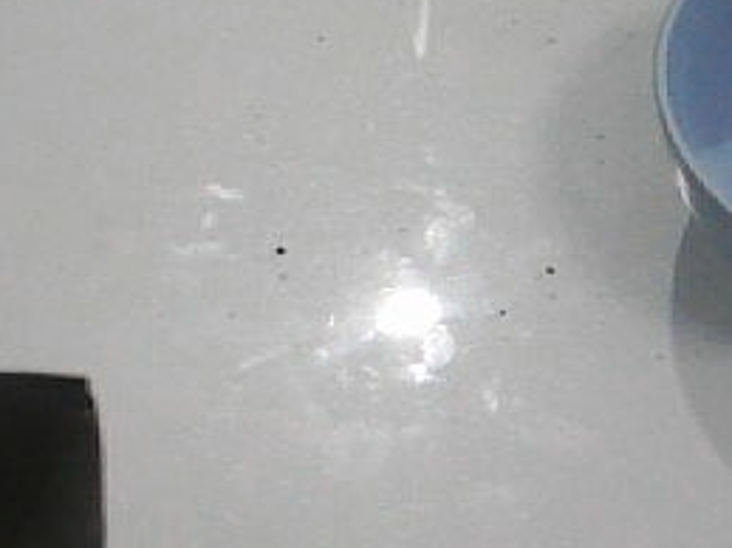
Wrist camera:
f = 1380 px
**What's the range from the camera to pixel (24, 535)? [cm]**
about 9.5 centimeters

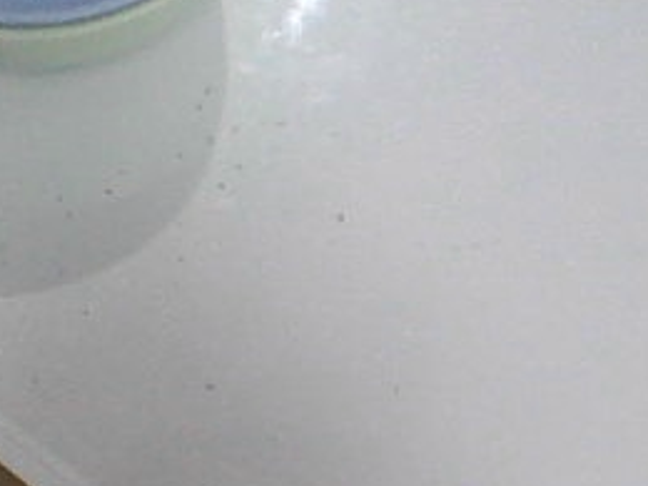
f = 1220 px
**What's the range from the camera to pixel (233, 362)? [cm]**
about 33.3 centimeters

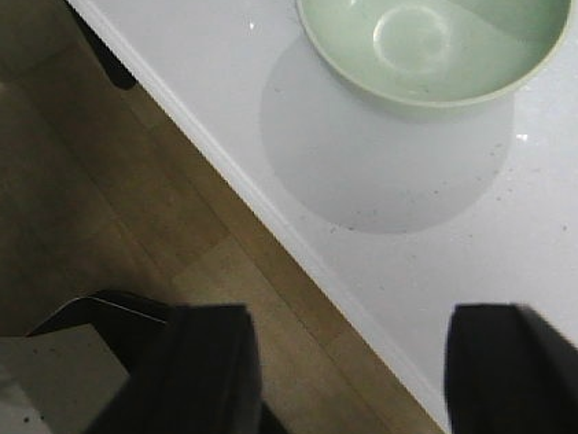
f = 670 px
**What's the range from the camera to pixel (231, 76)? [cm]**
about 37.8 centimeters

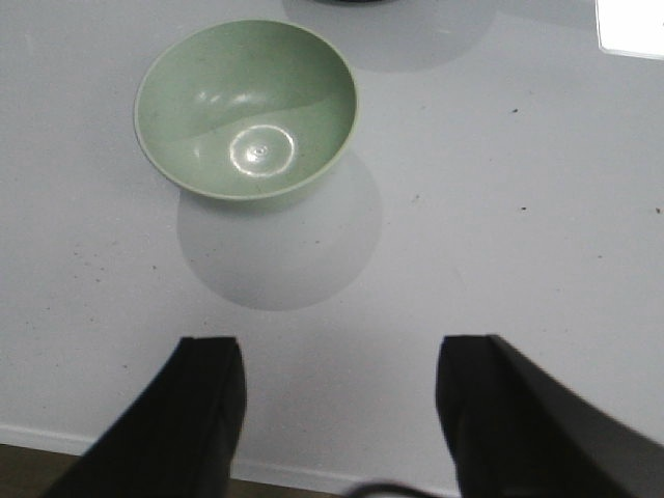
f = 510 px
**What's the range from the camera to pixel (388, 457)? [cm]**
about 28.2 centimeters

